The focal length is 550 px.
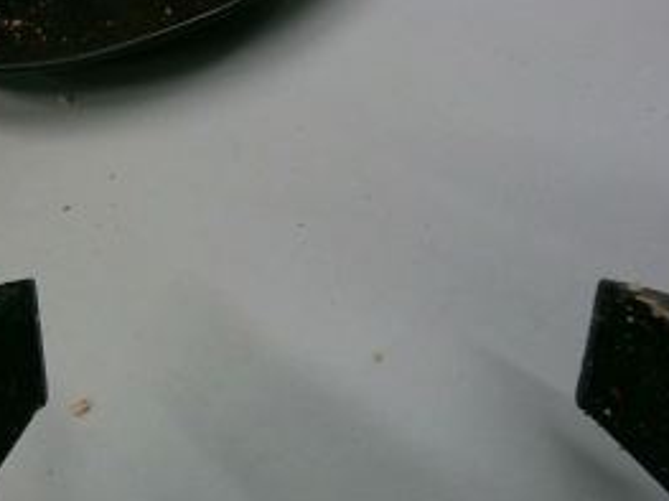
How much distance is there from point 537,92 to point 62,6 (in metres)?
0.18

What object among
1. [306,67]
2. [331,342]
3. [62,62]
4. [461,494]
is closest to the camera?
[461,494]

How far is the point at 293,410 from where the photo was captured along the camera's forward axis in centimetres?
11.9

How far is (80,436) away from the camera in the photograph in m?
0.12

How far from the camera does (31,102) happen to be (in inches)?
7.59

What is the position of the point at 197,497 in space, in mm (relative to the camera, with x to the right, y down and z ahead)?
(-28, 50, 110)

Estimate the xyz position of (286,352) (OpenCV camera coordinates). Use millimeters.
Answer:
(-11, 23, 127)

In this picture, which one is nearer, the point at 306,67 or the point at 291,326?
the point at 291,326

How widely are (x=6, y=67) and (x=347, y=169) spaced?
117 mm

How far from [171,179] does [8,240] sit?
0.05 m

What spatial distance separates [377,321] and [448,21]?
118mm

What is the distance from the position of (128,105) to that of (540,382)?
0.504 feet

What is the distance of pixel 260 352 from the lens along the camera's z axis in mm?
128

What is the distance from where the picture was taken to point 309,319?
132 mm

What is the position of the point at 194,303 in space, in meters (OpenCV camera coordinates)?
(-0.035, 0.013, 0.136)

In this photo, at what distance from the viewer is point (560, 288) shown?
0.13 meters

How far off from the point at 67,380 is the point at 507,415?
0.325 ft

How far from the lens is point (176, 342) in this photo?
13.1 centimetres

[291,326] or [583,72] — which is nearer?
[291,326]

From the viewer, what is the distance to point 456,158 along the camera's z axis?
15.7 centimetres

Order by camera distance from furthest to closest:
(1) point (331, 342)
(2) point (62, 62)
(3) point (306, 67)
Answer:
(3) point (306, 67), (2) point (62, 62), (1) point (331, 342)

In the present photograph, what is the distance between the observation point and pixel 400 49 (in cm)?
18.8
